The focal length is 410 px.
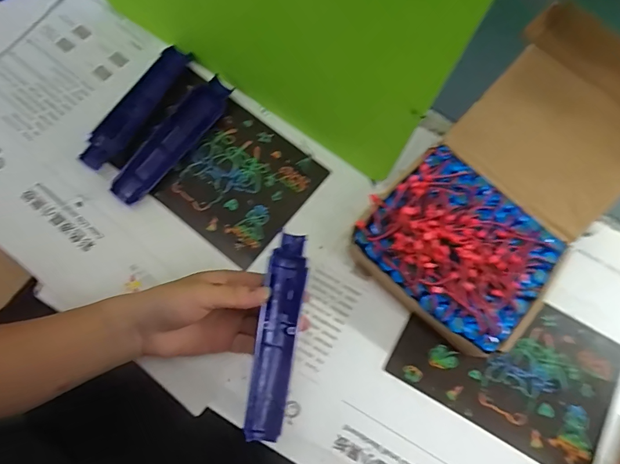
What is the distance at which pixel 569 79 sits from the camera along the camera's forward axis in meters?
0.380

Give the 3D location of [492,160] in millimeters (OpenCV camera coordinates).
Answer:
(183, -72, 416)

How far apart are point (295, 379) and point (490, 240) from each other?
22.0 centimetres

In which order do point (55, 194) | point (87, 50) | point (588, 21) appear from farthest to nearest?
point (87, 50)
point (55, 194)
point (588, 21)

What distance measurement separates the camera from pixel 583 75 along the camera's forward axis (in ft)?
1.225

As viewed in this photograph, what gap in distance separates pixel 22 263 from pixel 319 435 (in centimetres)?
31.4

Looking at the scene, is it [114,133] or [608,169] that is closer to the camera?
[608,169]

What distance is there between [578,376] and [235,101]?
450mm

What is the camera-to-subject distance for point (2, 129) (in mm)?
427

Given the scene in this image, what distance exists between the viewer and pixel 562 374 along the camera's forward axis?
409 millimetres

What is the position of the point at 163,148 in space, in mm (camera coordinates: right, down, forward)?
(-151, -86, 429)

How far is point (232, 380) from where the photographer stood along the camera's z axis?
0.377 m

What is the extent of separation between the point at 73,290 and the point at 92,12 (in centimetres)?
30.6

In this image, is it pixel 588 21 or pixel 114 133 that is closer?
pixel 588 21

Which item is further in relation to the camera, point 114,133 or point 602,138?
point 114,133

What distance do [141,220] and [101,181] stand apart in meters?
0.055

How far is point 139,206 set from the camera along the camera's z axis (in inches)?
16.21

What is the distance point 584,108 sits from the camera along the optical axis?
381 millimetres

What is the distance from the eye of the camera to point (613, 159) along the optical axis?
38.0 cm

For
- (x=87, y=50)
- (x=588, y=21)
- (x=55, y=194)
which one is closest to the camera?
(x=588, y=21)

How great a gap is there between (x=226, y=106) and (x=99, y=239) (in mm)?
190

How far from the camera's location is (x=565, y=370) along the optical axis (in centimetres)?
41.1

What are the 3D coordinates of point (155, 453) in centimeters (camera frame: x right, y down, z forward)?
(-14.8, 21.3, 39.8)
